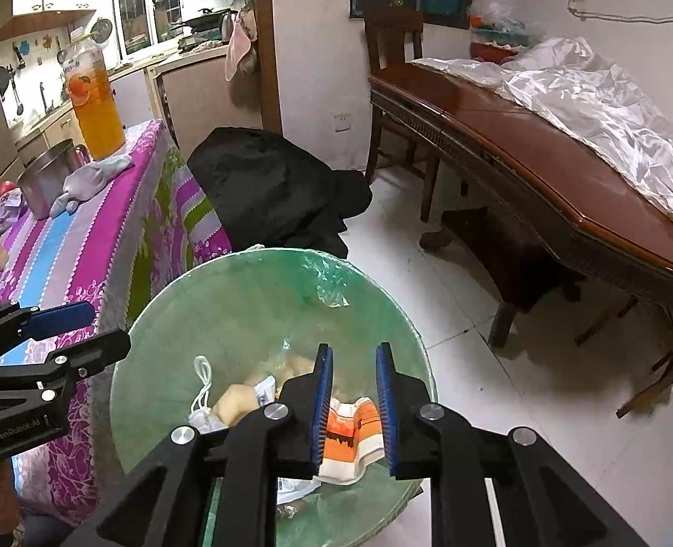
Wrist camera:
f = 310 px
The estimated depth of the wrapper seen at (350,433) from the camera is 23.9 cm.
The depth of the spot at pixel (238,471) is 5.5 cm.
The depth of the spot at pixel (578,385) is 77.7 cm.
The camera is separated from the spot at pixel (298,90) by 124.1 cm.
